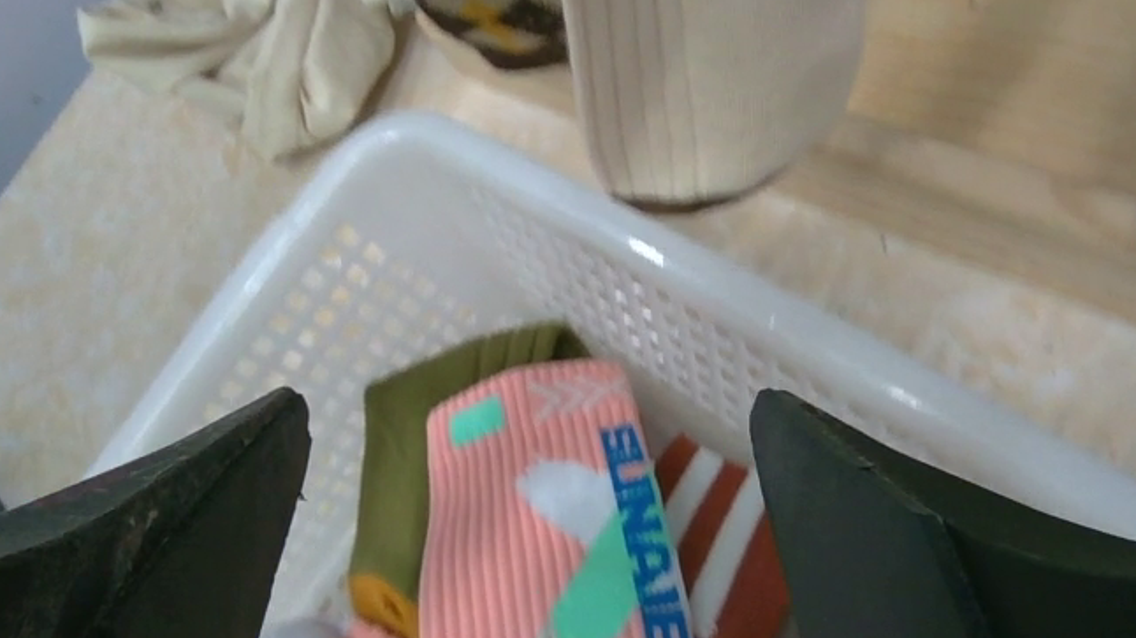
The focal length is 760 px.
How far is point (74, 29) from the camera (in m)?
0.61
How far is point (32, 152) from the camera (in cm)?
57.8
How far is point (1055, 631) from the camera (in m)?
0.06
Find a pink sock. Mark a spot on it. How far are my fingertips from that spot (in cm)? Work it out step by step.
Where the fingertips would meet: at (534, 405), depth: about 14.9 cm
Pink sock: at (556, 628), depth: about 22.4 cm
Forward = object depth - fingertip depth = 22.4 - 14.9 = 7.5 cm
Right of the fingertips: about 0.4 cm
Down from the fingertips: about 7.6 cm
Straight-line distance = sqrt(forward^2 + right^2 + down^2) = sqrt(7.5^2 + 0.4^2 + 7.6^2) = 10.7 cm
